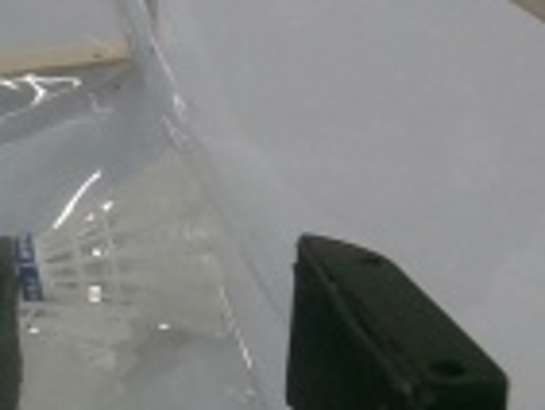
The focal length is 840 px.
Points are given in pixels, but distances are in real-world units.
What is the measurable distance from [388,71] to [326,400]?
0.321 meters

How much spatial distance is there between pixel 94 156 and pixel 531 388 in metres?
0.201

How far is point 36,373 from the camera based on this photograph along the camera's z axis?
10.87 inches

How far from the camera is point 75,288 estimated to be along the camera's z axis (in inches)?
10.40

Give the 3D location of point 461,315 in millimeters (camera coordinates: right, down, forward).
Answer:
(74, 46, 368)

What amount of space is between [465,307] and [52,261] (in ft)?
0.601

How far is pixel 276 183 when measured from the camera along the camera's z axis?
0.351 meters

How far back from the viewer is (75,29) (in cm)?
33.4

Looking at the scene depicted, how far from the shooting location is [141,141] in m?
0.330

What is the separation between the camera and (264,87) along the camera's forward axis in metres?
0.367

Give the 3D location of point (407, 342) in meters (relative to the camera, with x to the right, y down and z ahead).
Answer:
(0.012, 0.013, 0.081)

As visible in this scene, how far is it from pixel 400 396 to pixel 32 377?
22.3 centimetres

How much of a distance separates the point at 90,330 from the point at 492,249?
18.5cm

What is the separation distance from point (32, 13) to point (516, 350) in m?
0.240

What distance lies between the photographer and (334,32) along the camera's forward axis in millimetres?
395

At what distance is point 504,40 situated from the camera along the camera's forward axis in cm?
44.0

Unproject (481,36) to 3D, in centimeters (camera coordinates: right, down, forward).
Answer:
(9.4, -7.9, 43.4)

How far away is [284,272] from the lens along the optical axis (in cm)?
33.7
